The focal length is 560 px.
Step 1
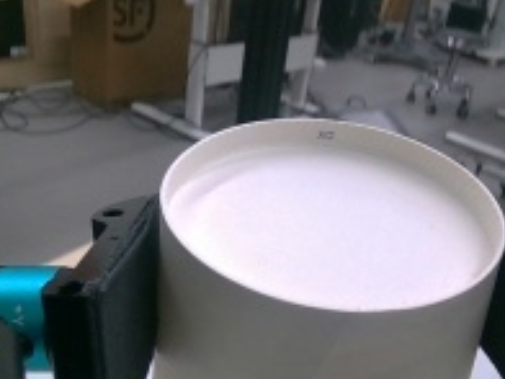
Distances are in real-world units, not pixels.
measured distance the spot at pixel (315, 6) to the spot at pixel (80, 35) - 1.1 m
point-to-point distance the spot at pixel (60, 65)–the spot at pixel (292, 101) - 1.1 m
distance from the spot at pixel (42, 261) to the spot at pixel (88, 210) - 0.3 m
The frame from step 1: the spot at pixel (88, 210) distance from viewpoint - 1.8 m
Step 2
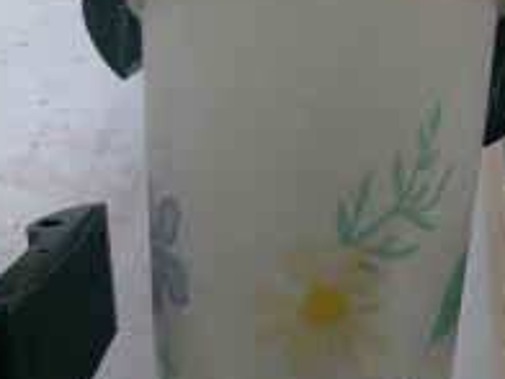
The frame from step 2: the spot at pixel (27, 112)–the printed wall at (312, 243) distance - 0.2 m
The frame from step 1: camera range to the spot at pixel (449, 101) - 3.4 m
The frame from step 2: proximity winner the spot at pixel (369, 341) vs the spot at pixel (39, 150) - the spot at pixel (369, 341)
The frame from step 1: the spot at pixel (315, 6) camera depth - 2.7 m
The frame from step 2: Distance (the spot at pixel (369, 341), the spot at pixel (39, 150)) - 0.2 m
